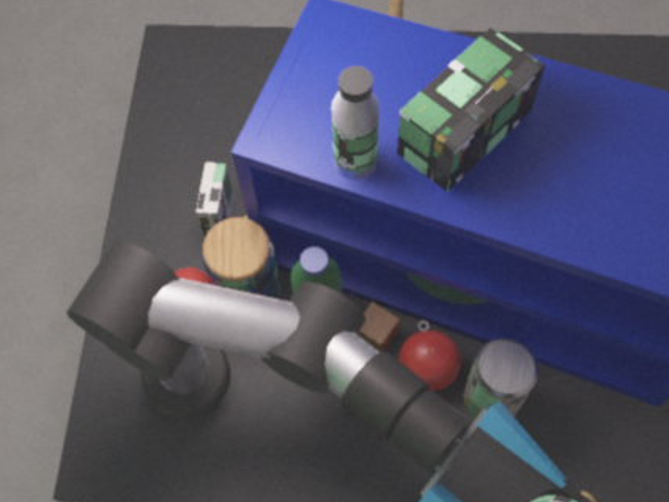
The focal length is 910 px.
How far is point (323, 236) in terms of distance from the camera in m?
1.045

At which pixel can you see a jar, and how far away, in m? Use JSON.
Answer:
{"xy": [241, 258], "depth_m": 1.050}

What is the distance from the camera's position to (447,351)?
107.7 centimetres

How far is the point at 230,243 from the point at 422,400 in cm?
29.8

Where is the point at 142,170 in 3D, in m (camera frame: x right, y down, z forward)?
(-0.268, -0.113, 1.259)

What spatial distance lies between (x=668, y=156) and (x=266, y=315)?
423 mm

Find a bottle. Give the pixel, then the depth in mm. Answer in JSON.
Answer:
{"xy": [354, 125], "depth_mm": 835}

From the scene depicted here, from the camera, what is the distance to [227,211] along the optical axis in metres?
1.202

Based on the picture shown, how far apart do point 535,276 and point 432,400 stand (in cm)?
20.1

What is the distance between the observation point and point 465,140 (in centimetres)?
85.0

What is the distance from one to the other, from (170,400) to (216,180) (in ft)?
0.924

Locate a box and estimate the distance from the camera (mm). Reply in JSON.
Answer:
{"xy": [468, 109], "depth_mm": 863}

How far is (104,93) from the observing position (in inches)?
80.78

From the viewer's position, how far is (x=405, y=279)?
116.3 centimetres

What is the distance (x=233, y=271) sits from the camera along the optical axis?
104.3 centimetres

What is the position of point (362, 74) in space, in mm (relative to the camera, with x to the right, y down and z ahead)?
(24, -155, 810)

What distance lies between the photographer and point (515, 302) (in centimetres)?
100.7
